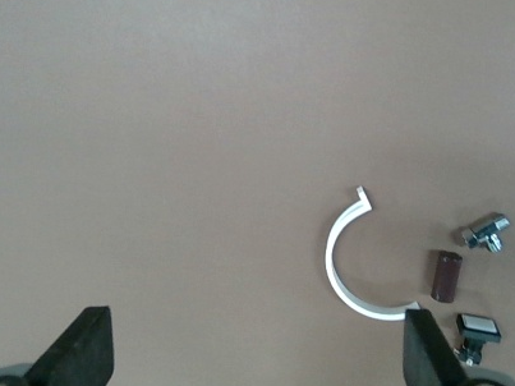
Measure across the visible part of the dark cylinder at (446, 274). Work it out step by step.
Physical size ≈ 6.5 cm
Edge pixels: (441, 300), (451, 251)
Size in pixels = √((451 - 441)² + (300 - 251)²) = 50 px
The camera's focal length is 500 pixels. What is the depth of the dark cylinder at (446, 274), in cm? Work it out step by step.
Distance from the camera = focal length × physical size / size in pixels = 500 × 6.5 / 50 = 65.0 cm
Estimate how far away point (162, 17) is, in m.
0.650
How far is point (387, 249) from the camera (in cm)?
66.0
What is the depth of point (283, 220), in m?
0.671
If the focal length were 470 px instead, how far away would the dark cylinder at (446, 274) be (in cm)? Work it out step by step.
Distance from the camera = focal length × physical size / size in pixels = 470 × 6.5 / 50 = 61.1 cm
